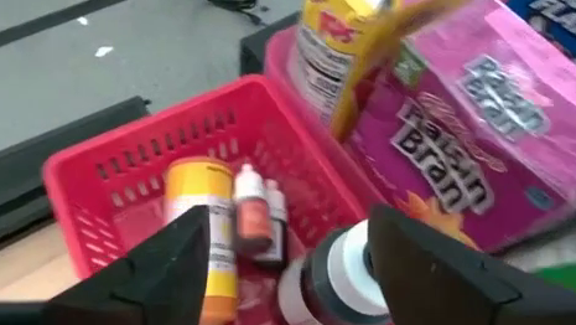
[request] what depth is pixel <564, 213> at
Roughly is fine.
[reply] Around 12 cm.
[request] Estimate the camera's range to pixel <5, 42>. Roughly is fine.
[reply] Around 122 cm.
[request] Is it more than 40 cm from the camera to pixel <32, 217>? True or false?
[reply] False.
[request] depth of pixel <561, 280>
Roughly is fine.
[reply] Around 12 cm.
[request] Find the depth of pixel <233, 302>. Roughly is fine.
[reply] Around 17 cm.
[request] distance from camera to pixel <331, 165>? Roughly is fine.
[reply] Around 18 cm.
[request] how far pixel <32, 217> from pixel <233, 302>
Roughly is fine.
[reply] Around 11 cm.
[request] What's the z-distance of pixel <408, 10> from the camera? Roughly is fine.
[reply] Around 14 cm.
